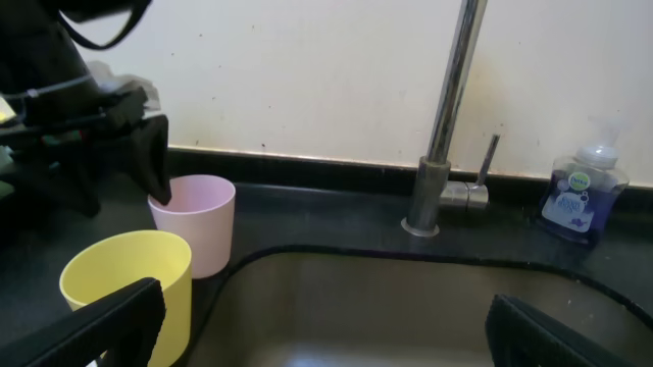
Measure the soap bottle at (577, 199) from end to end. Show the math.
Physical size: about 12.1 cm
Endpoints: (559, 236), (605, 144)
Size in pixels = sqrt((605 - 559)^2 + (236 - 144)^2) = 103 px
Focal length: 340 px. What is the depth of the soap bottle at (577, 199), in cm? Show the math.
Distance = focal length * physical size / size in pixels = 340 * 12.1 / 103 = 39.9 cm
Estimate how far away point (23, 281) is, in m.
0.301
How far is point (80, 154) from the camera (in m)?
0.272
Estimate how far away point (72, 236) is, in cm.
36.0
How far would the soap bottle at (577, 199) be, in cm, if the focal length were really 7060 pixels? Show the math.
Distance = focal length * physical size / size in pixels = 7060 * 12.1 / 103 = 829.4 cm
